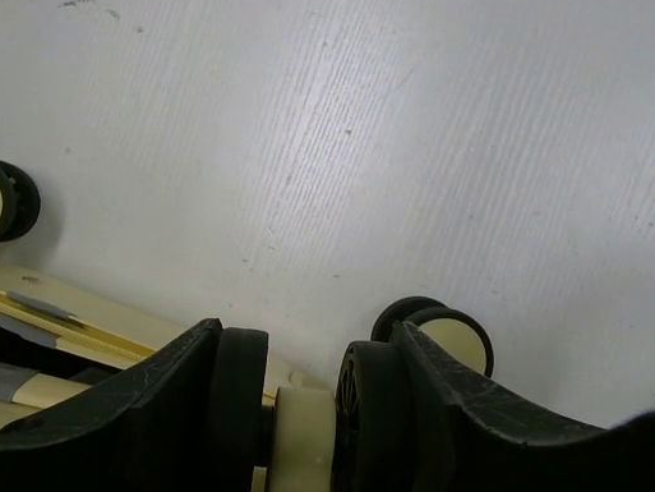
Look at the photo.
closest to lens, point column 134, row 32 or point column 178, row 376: point column 178, row 376
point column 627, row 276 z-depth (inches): 11
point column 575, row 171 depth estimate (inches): 11
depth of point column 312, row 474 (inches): 4
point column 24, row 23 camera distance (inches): 13
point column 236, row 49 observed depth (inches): 13
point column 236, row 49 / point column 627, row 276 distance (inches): 11
